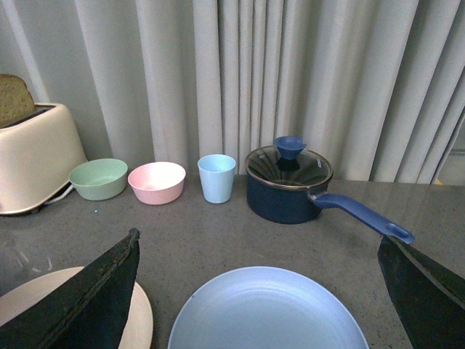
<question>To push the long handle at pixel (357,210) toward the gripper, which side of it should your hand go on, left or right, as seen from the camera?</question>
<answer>right</answer>
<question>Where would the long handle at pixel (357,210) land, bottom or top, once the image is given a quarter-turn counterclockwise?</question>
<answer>top</answer>
